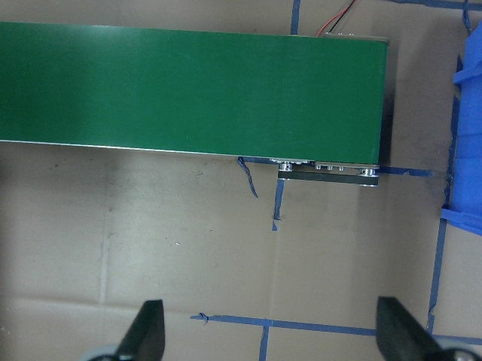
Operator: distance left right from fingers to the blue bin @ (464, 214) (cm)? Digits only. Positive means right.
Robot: 27.1
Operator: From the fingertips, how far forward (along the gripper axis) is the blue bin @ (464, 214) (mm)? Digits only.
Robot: 287
